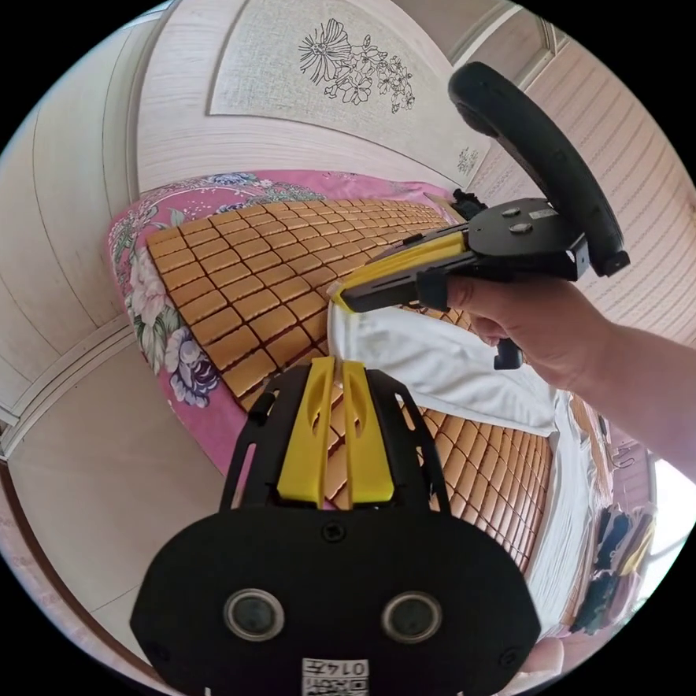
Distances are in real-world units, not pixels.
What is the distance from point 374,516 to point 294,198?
0.533m

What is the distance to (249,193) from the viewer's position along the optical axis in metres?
0.359

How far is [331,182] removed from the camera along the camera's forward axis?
1.802 ft

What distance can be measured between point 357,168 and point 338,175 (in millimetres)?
155

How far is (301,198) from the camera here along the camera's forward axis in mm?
426

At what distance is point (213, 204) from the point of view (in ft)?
0.995

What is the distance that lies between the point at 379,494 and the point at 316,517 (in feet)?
0.072

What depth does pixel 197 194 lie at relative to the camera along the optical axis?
29.6 centimetres

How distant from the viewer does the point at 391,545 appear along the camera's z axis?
4.0 centimetres

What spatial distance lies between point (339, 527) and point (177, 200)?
484 mm

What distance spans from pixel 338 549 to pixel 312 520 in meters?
0.010

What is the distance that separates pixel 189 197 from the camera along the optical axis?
0.931 ft

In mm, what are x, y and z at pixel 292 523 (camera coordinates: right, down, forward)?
(-14, 45, 45)

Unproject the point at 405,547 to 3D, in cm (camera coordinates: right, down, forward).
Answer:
(1.5, 4.9, 4.0)

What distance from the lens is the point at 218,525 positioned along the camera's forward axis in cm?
4.1

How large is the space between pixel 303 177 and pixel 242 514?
2.240 ft

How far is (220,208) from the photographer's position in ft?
1.003

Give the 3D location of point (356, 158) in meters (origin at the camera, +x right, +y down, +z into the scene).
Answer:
(0.032, -0.686, 0.635)
